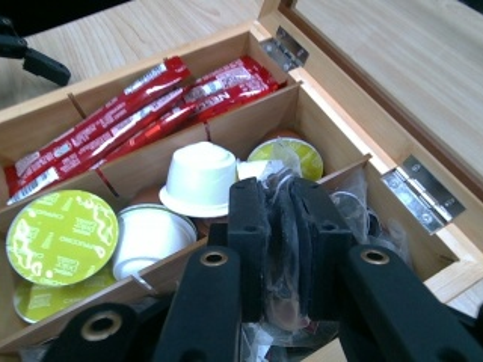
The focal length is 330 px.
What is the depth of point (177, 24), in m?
0.379
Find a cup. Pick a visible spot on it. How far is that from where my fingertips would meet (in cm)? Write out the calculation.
Where the fingertips would meet: pixel (271, 200), depth ≈ 11.2 cm
Cup: pixel (203, 171), depth ≈ 18.4 cm
Ahead = object depth − fingertip depth = 18.4 − 11.2 = 7.2 cm
Right of the fingertips ≈ -3.3 cm
Down from the fingertips ≈ -1.2 cm
Straight-line distance = √(ahead² + right² + down²) = √(7.2² + (-3.3)² + (-1.2)²) = 8.0 cm
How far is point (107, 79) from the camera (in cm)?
22.6
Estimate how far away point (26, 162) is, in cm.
22.9
